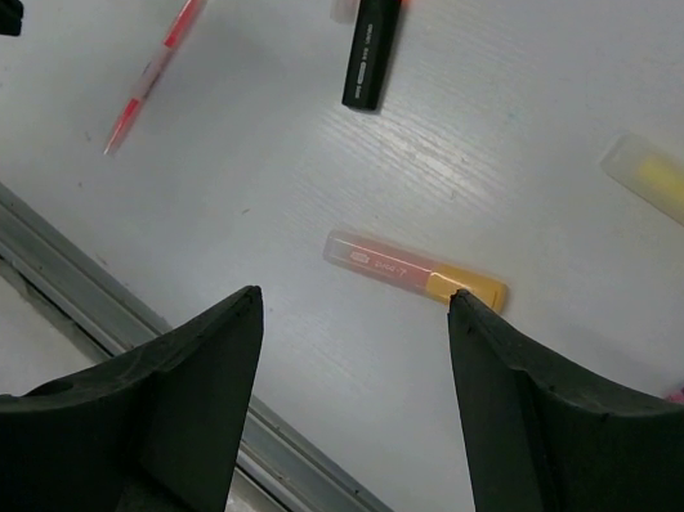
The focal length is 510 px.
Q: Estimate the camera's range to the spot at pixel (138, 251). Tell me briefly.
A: The spot at pixel (138, 251) has a depth from the camera of 408mm.
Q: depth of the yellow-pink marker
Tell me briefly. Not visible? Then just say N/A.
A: The camera sees the yellow-pink marker at a depth of 313mm.
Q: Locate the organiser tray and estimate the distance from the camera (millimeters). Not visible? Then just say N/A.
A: N/A
